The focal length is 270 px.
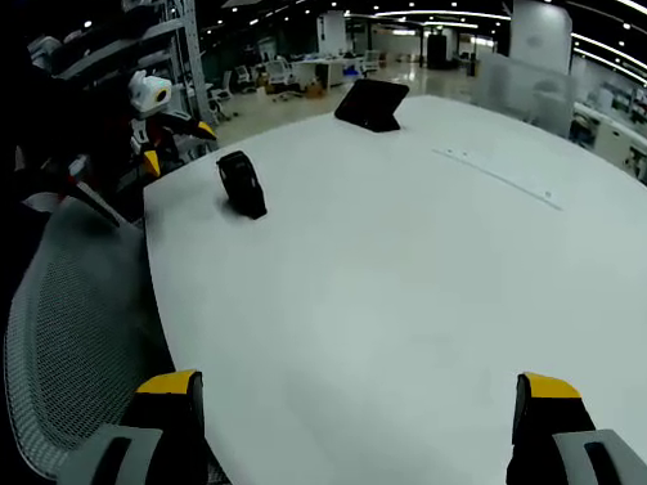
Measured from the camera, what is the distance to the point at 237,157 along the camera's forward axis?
0.394 meters

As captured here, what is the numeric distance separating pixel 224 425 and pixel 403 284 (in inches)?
8.75

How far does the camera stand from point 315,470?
0.151 m

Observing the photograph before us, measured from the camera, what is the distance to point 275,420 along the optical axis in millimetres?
185

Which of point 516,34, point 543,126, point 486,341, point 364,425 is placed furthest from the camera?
point 516,34

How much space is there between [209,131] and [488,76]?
1155mm

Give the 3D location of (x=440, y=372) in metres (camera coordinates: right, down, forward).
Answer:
(0.096, 0.111, 0.197)

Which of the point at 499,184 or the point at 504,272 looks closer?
the point at 504,272

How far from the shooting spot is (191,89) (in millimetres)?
1140

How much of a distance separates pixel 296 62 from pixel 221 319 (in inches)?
198.69

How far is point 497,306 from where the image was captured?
0.762 ft

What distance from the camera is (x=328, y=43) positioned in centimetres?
496.3

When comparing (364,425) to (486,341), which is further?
(486,341)

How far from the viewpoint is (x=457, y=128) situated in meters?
0.630

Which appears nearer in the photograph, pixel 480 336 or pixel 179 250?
pixel 480 336

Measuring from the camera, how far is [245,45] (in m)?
4.699

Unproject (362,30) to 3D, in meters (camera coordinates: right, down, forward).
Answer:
(0.686, -4.749, 4.699)

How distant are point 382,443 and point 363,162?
0.450m

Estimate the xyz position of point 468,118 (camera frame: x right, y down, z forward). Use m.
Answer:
(0.444, -0.392, 0.702)

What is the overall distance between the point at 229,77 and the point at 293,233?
18.585 ft

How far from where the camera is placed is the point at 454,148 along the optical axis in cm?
52.2

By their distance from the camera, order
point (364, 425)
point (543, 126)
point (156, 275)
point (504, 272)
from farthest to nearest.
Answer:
1. point (543, 126)
2. point (156, 275)
3. point (504, 272)
4. point (364, 425)

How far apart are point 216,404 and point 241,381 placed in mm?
33
